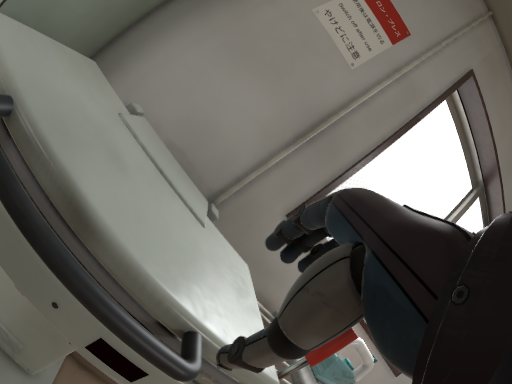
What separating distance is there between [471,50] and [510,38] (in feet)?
1.159

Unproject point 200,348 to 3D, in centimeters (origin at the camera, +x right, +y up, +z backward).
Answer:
(-5.1, -14.3, -20.7)

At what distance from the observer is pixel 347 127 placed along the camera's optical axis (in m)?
0.701

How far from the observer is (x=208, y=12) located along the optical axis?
572 mm

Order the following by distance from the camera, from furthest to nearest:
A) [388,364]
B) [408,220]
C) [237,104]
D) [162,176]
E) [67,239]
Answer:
[388,364] → [237,104] → [162,176] → [67,239] → [408,220]

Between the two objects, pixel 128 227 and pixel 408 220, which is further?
pixel 128 227

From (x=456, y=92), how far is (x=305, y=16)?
77.1 cm

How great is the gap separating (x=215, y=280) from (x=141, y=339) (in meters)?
0.194

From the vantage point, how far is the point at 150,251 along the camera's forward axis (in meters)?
0.238

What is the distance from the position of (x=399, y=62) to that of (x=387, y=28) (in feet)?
0.385

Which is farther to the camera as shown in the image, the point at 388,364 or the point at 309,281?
the point at 388,364

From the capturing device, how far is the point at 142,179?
33.7cm

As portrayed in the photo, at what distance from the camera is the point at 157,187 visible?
1.228 feet

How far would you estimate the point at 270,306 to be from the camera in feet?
2.625

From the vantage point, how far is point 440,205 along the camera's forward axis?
1.017m

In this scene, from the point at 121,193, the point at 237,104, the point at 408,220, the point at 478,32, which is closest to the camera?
the point at 408,220

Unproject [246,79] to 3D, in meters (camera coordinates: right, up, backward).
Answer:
(-0.024, 0.289, -0.632)

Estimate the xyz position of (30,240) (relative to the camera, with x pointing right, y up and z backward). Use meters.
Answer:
(-0.145, -0.031, -0.123)

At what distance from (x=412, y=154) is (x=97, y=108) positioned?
1062mm

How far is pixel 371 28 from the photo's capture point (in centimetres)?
63.9

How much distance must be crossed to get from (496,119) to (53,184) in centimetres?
143.1

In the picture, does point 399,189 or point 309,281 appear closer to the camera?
point 309,281

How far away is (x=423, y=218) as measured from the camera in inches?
2.58
